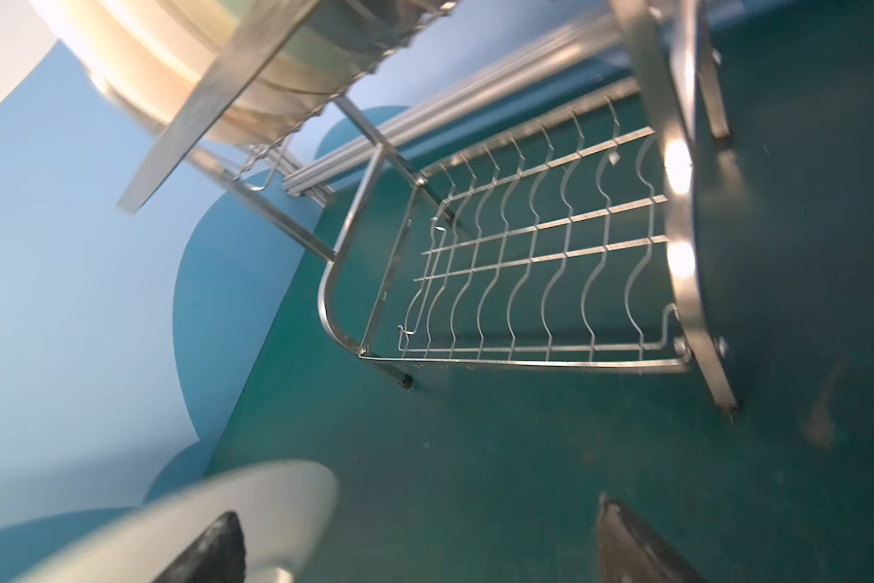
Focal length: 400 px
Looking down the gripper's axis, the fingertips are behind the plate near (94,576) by 27 millimetres.
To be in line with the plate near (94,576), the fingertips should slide 114 millimetres left.
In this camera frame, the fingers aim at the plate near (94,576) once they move down.
